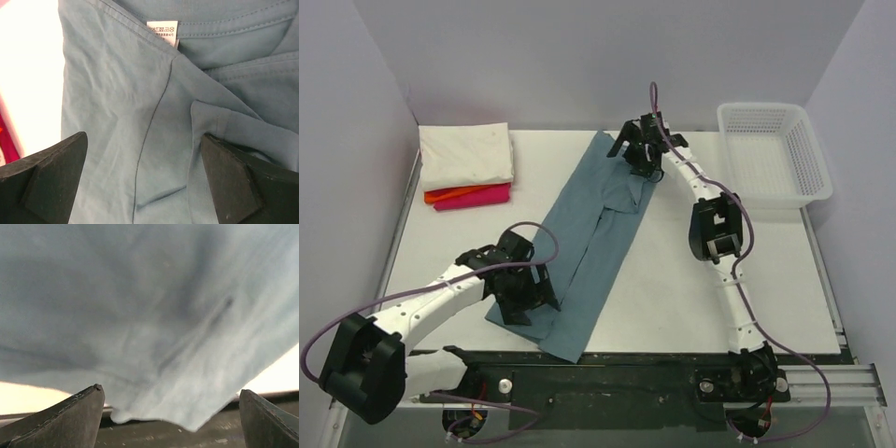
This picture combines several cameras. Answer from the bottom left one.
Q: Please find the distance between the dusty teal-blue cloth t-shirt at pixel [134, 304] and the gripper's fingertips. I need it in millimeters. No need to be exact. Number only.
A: 54
